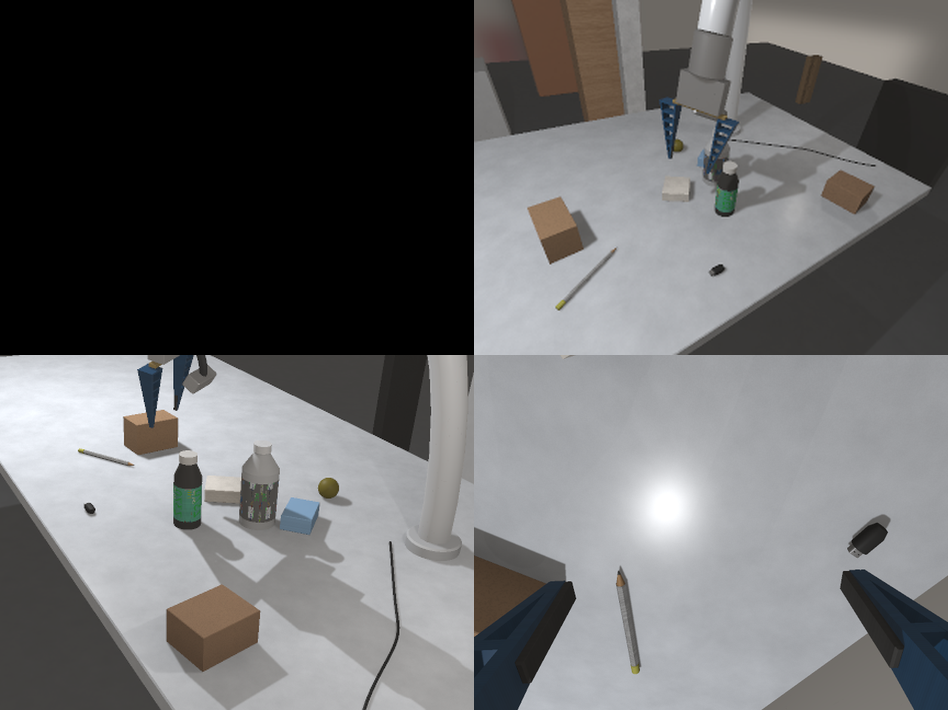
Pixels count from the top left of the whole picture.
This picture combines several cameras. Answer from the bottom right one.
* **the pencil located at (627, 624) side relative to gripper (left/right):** left
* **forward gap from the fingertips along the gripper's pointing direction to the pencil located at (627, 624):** 0.178 metres
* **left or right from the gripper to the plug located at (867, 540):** right
